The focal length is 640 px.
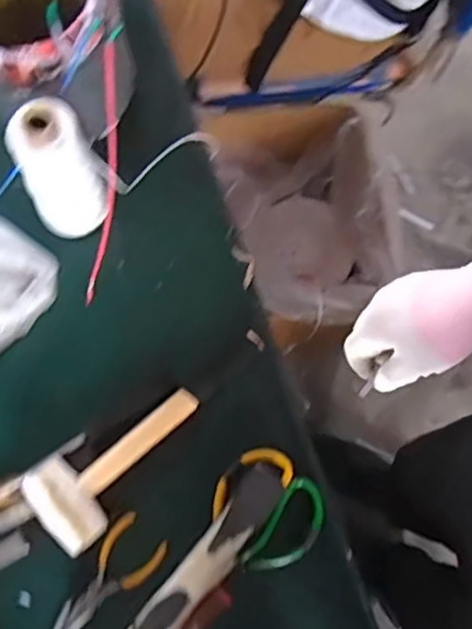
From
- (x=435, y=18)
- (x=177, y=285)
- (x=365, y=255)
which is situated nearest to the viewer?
(x=177, y=285)

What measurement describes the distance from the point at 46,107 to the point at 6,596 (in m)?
0.46

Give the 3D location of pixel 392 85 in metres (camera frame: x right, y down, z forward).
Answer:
(0.267, -0.394, 1.111)

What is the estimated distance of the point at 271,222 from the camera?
1243 mm

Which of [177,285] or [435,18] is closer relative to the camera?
[177,285]

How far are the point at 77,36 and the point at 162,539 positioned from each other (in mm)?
471

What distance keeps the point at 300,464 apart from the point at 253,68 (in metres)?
0.67

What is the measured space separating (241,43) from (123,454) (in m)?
0.67

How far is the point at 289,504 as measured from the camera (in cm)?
62.7

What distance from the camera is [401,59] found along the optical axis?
107.3cm

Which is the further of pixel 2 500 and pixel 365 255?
pixel 365 255

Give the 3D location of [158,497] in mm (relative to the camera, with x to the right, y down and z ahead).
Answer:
(-77, 180, 632)

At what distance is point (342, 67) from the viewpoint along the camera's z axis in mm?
1068

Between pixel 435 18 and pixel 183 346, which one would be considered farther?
pixel 435 18

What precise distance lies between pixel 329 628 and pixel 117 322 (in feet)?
1.22

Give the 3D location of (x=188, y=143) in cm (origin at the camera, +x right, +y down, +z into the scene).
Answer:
(-5.5, -19.1, 71.4)

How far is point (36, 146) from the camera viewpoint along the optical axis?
0.54 m

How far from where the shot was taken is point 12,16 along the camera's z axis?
2.067ft

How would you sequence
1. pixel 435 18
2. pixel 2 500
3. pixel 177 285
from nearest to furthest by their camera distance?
1. pixel 2 500
2. pixel 177 285
3. pixel 435 18

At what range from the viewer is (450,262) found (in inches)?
58.89

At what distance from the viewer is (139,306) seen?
0.67m

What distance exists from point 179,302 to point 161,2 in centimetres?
50.7

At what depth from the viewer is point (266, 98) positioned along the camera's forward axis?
110.4 centimetres
